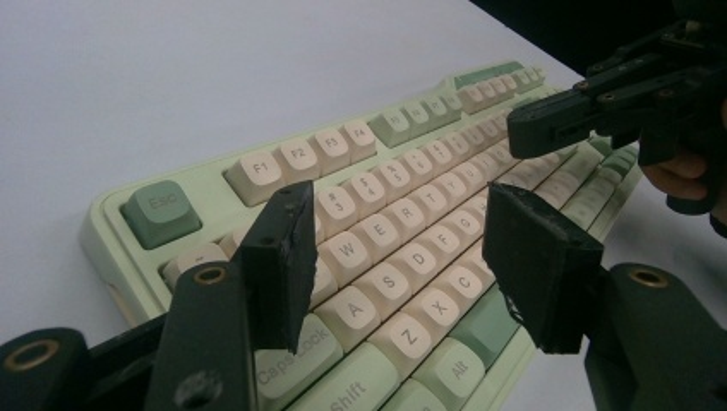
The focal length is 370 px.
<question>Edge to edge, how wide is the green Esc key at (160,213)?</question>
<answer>2.0cm</answer>
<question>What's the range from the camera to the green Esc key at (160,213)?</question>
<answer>11.8cm</answer>
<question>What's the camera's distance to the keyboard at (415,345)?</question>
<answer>12.5cm</answer>
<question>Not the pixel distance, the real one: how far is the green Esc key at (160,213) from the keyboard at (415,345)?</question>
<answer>9.4cm</answer>
